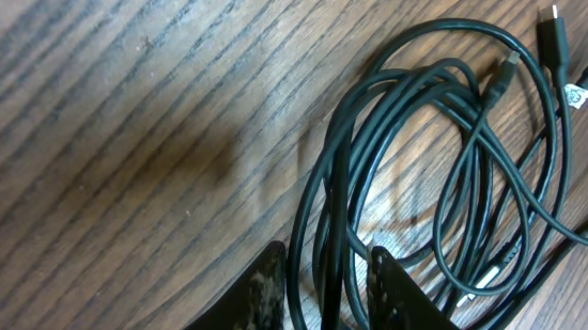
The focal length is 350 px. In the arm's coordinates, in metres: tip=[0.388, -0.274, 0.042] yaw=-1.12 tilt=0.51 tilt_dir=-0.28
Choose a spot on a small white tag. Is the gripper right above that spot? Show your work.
Small white tag: at (577, 94)
Where the gripper would land: (325, 256)
Error right in the picture ~ 0.161 m
Error up in the picture ~ 0.051 m
Picture right, in the arm's axes = (cos(yaw), sin(yaw)) = (cos(-1.12), sin(-1.12)) = (0.436, -0.900)
Picture up, in the arm's axes = (-sin(yaw), cos(yaw)) = (0.900, 0.436)
Move = error right * picture right + error up * picture up = 0.161 * (0.436, -0.900) + 0.051 * (0.900, 0.436) = (0.116, -0.123) m
Target = tip + move = (0.388, -0.274) + (0.116, -0.123) = (0.504, -0.397) m
Distance to move = sqrt(0.116**2 + (-0.123)**2) = 0.169 m
Lined up (within 0.02 m)? 0.169 >= 0.02, so no
